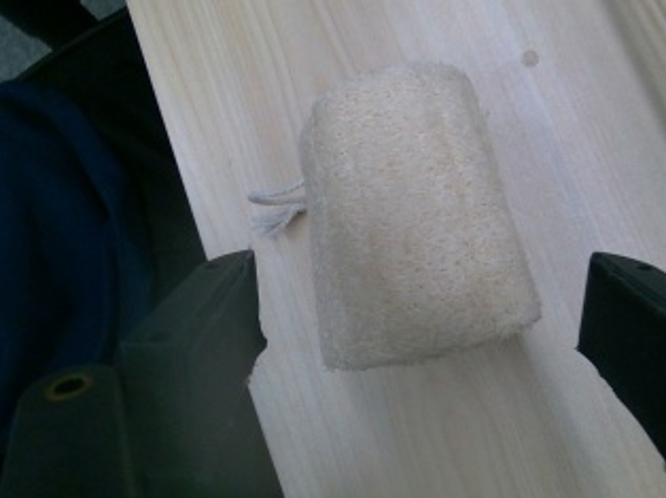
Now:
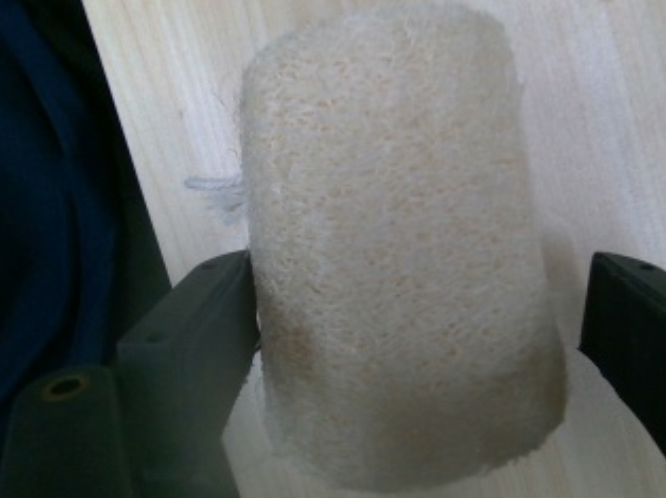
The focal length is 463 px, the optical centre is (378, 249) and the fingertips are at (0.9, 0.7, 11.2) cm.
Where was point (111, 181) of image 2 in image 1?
[147, 239]
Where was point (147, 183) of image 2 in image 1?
[200, 216]
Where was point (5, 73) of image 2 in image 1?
[62, 156]
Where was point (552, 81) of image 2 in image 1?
[501, 119]
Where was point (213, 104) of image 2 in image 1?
[255, 154]
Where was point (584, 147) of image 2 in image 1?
[529, 162]
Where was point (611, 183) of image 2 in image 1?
[551, 183]
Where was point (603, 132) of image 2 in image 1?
[541, 150]
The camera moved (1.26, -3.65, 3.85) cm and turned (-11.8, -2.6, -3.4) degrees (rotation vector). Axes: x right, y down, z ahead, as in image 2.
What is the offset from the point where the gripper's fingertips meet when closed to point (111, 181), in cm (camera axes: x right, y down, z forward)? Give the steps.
Match in image 1: (147, 239)
Lens distortion: small
With the camera's turn undone = (147, 239) rotated by (11.8, 2.6, 3.4) degrees = (170, 130)
Parallax in x = 170 - 111 = 59 px
Pixels from centre = 170 - 378 = -208 px
Depth = (focal length * move right - pixels from centre * move ahead) / parallax = (463 * 1.26 - (-208) * 3.85) / 59 = (583.38 - (-800.8)) / 59 = 1384.18 / 59 = 23.5 cm
Right of the camera ~ -13.8 cm
Down from the camera ~ -3.5 cm
From the fingertips = (right, down, depth) - fingertips = (-13.8, -3.5, 23.5) - (0.9, 0.7, 11.2) = (-14.7, -4.2, 12.3) cm
If I closed now, would that point be between the fingertips? no
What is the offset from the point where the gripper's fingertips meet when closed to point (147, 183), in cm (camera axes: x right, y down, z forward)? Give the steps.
Match in image 1: (200, 216)
Lens distortion: small
With the camera's turn undone = (200, 216) rotated by (11.8, 2.6, 3.4) degrees = (223, 108)
Parallax in x = 223 - 147 = 76 px
Pixels from centre = 223 - 378 = -155 px
Depth = (focal length * move right - pixels from centre * move ahead) / parallax = (463 * 1.26 - (-155) * 3.85) / 76 = (583.38 - (-596.75)) / 76 = 1180.13 / 76 = 15.5 cm
Right of the camera = (x - centre x) * depth / focal length = (147 - 378) * 15.5 / 463 = -7.7 cm
Down from the camera = (y - centre y) * depth / focal length = (183 - 249) * 15.5 / 463 = -2.2 cm
From the fingertips = (right, down, depth) - fingertips = (-7.7, -2.2, 15.5) - (0.9, 0.7, 11.2) = (-8.6, -2.9, 4.3) cm
If I closed now, would that point be between the fingertips? no
